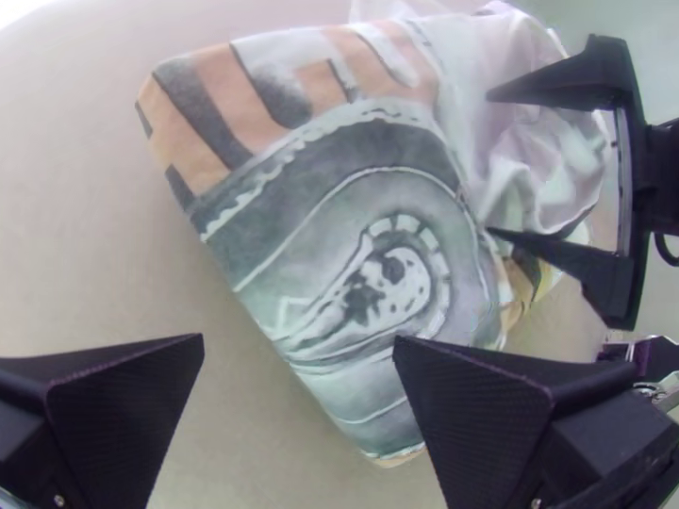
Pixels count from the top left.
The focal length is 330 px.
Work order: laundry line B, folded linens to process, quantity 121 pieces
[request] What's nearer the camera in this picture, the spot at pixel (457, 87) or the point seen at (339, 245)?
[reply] The point seen at (339, 245).
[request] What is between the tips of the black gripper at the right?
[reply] Crumpled whitish fabric
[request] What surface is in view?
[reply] It is a plain, pale beige surface.
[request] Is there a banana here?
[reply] No, there isn't.
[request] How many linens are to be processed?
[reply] 121 pieces
